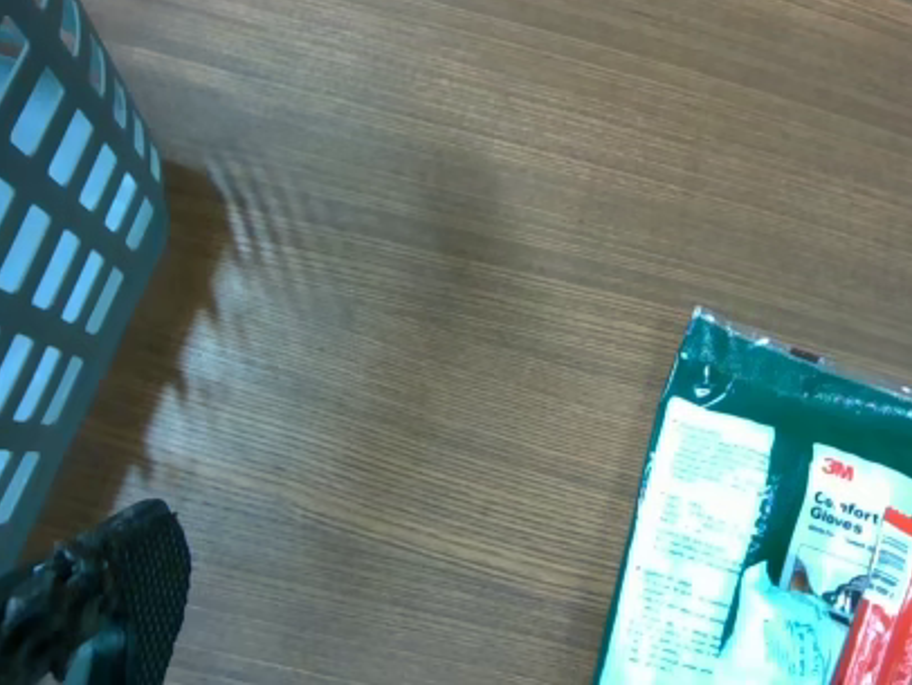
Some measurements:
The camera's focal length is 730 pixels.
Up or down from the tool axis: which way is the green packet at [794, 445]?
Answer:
down
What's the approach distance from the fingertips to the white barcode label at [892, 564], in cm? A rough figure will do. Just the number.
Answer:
17
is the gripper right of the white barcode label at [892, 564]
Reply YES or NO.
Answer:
NO
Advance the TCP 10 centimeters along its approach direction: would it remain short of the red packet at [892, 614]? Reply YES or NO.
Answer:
YES
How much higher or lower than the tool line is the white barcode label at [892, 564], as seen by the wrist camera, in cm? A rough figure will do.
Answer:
19 down
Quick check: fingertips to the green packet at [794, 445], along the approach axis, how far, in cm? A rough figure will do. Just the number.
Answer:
20
